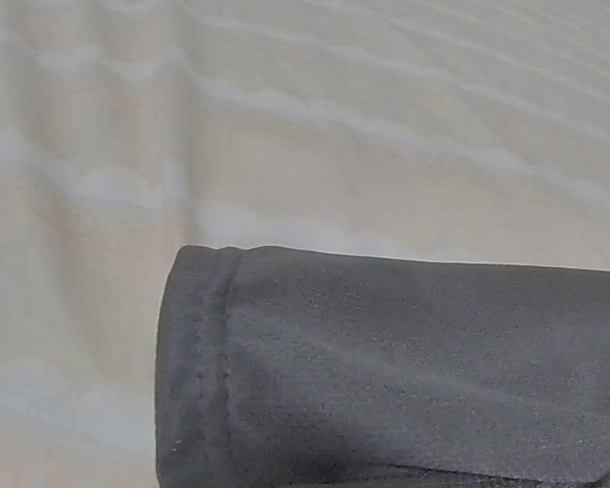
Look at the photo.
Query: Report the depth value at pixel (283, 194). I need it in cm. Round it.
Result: I'd estimate 16 cm.
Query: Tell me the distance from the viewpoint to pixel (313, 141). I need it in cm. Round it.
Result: Pixel (313, 141) sits about 18 cm away.
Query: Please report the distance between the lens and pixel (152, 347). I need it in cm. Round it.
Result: It's roughly 11 cm from the lens.
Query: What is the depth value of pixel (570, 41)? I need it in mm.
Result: The depth is 375 mm.
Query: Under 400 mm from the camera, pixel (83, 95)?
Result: yes
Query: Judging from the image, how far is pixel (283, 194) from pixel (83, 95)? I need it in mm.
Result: Straight line: 111 mm.
